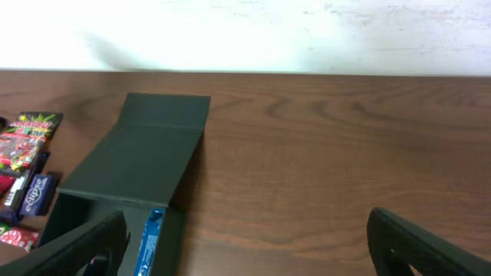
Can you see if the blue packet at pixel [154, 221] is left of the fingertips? Yes
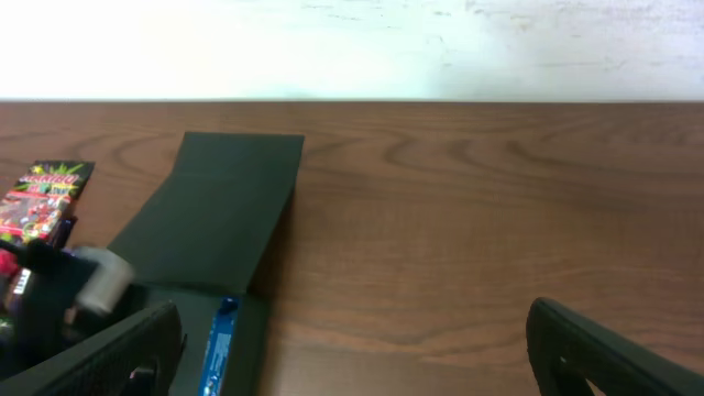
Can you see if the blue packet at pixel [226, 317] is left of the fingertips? Yes
